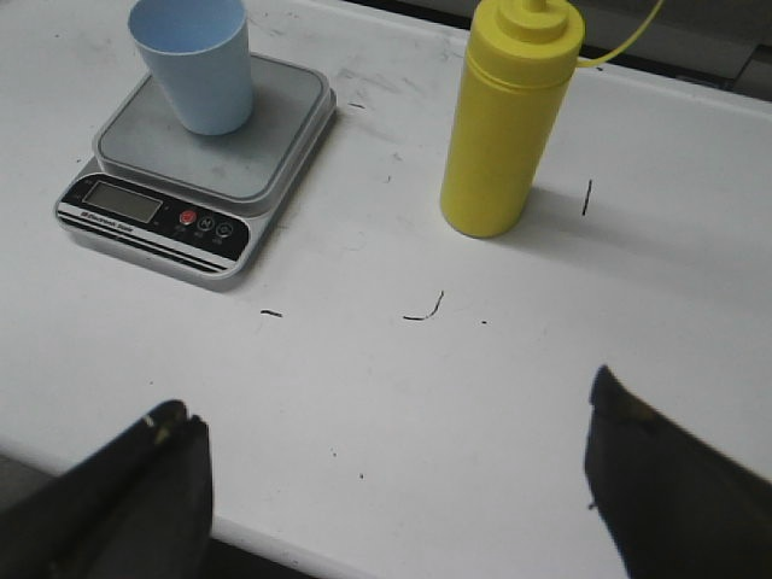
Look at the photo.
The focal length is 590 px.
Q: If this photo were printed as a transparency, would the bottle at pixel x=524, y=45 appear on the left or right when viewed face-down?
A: Left.
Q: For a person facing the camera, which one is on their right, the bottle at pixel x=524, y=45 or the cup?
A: The cup.
